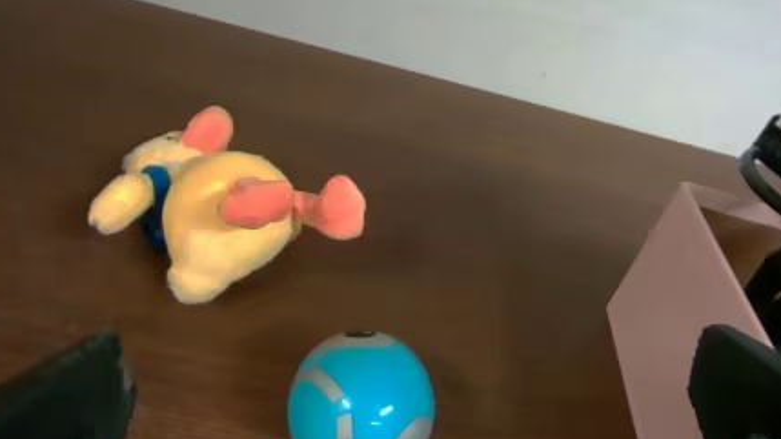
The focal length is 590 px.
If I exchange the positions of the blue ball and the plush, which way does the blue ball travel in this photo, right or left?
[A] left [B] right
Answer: [A]
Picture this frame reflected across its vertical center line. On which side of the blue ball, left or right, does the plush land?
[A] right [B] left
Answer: [A]
